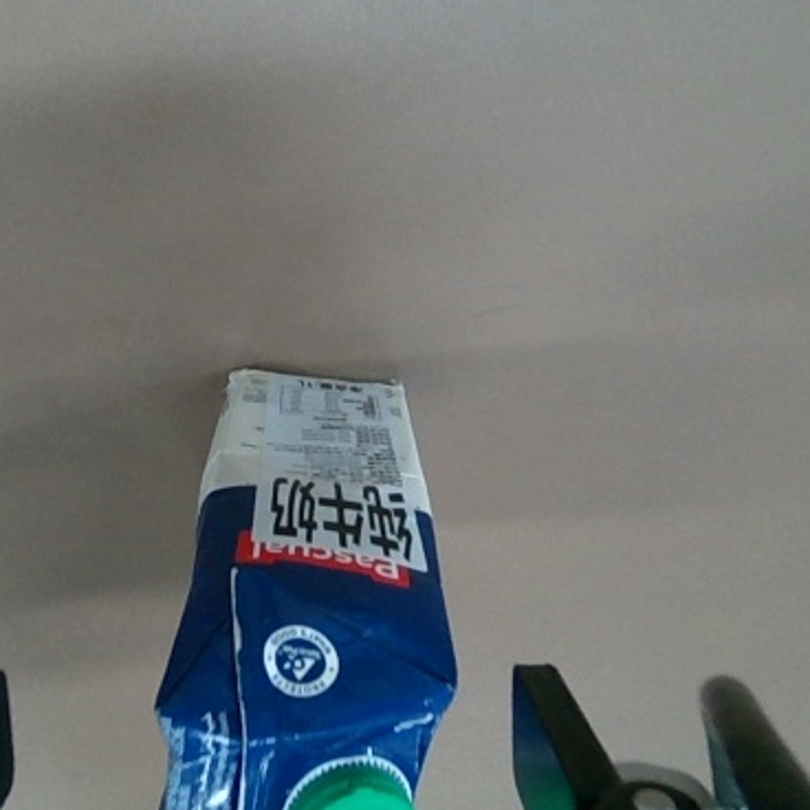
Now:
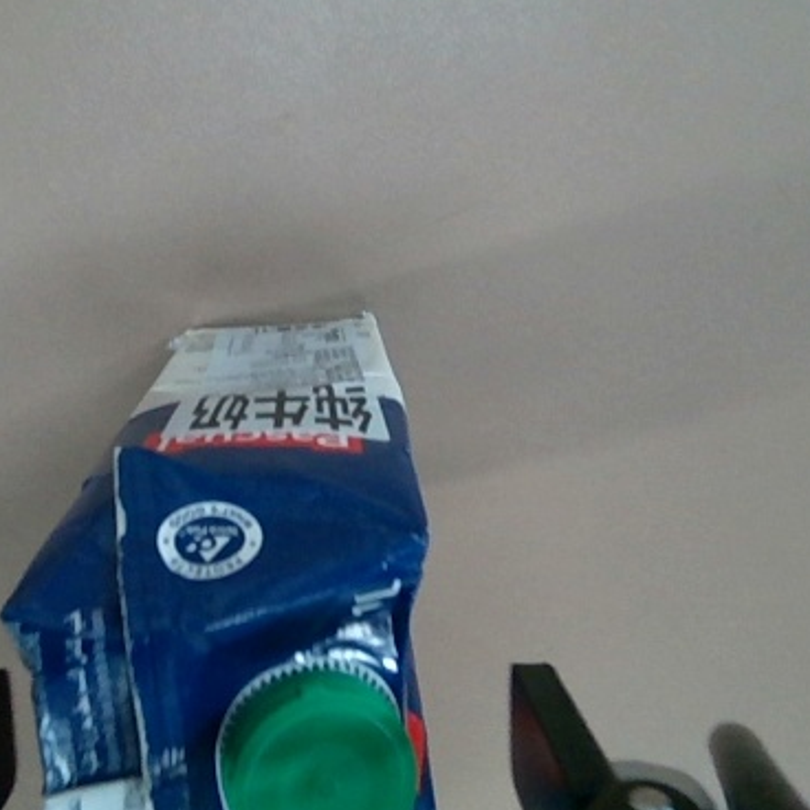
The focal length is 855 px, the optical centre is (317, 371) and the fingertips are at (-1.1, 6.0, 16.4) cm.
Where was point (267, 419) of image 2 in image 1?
[333, 531]
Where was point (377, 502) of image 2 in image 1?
[422, 651]
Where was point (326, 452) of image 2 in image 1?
[382, 583]
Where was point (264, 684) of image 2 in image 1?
[324, 772]
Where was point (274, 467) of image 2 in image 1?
[343, 595]
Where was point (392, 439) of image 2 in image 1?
[429, 567]
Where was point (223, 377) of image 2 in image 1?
[280, 445]
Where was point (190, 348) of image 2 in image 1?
[246, 396]
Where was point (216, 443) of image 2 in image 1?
[298, 558]
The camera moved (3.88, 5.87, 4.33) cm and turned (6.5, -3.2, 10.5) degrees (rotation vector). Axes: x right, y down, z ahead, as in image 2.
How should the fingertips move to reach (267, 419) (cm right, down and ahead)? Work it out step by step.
In image 1: (333, 531)
Lens distortion: small
With the camera's turn undone = (333, 531) rotated by (-6.5, 3.2, -10.5) degrees = (421, 624)
Parallax in y = 624 - 419 = 205 px
Pixels from centre = 624 - 371 = 253 px
Depth = (focal length * move down - pixels from centre * move ahead) / parallax = (855 * 5.87 - 253 * 4.33) / 205 = (5018.85 - 1095.49) / 205 = 3923.36 / 205 = 19.1 cm
Right of the camera = (x - centre x) * depth / focal length = (267 - 317) * 19.1 / 855 = -1.1 cm
Down from the camera = (y - centre y) * depth / focal length = (419 - 371) * 19.1 / 855 = 1.1 cm
From the fingertips = (right, down, depth) - fingertips = (-1.1, 1.1, 19.1) - (-1.1, 6.0, 16.4) = (0.0, -4.9, 2.7) cm
Would closing now pinch that exact spot? no
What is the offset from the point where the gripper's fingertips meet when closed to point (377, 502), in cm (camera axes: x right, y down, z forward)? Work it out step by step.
In image 1: (422, 651)
Lens distortion: small
With the camera's turn undone = (422, 651) rotated by (-6.5, 3.2, -10.5) degrees = (538, 736)
Parallax in y = 736 - 502 = 234 px
Pixels from centre = 736 - 371 = 365 px
Depth = (focal length * move down - pixels from centre * move ahead) / parallax = (855 * 5.87 - 365 * 4.33) / 234 = (5018.85 - 1580.45) / 234 = 3438.4 / 234 = 14.7 cm
Right of the camera = (x - centre x) * depth / focal length = (377 - 317) * 14.7 / 855 = 1.0 cm
Down from the camera = (y - centre y) * depth / focal length = (502 - 371) * 14.7 / 855 = 2.3 cm
From the fingertips = (right, down, depth) - fingertips = (1.0, 2.3, 14.7) - (-1.1, 6.0, 16.4) = (2.1, -3.7, -1.7) cm
Would closing now pinch that exact spot? no
